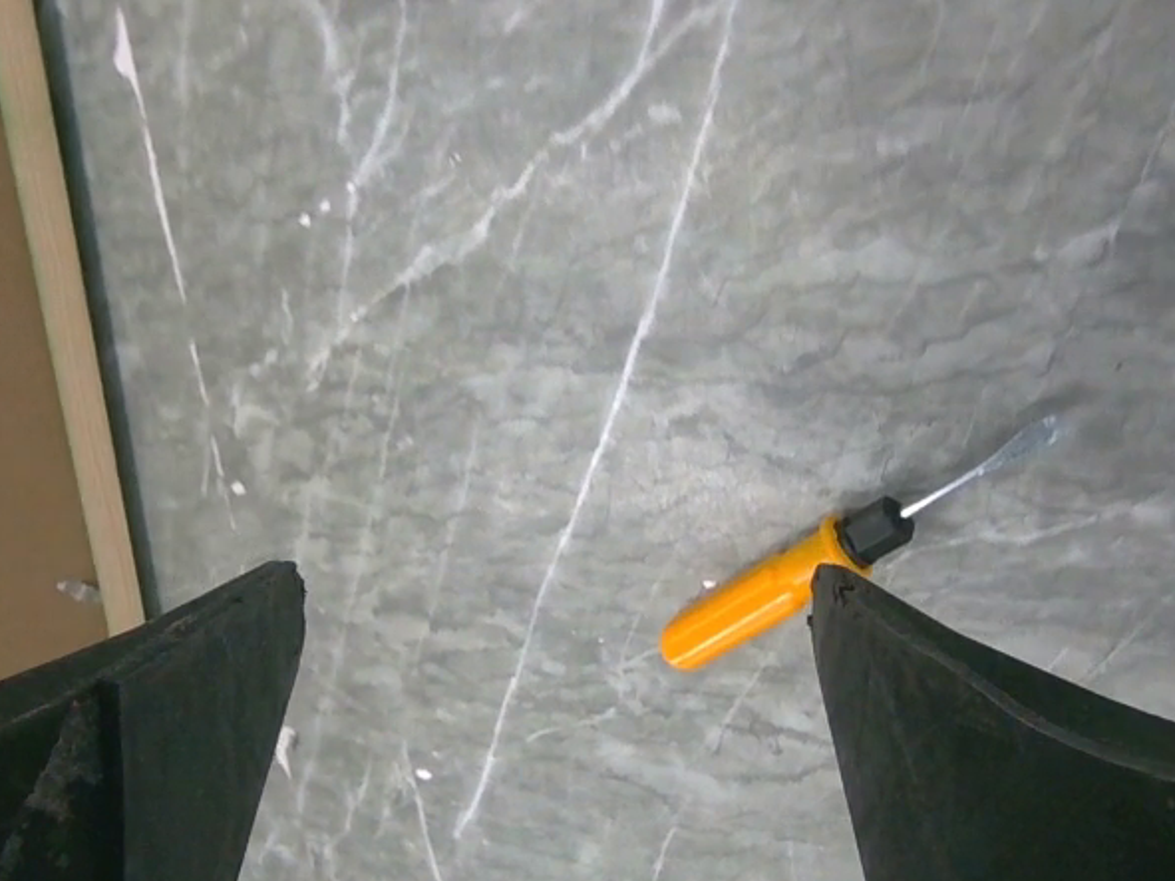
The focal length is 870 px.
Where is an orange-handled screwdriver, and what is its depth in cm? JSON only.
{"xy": [760, 597], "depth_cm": 24.3}
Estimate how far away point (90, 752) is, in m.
0.09
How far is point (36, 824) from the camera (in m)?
0.08
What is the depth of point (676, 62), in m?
0.22
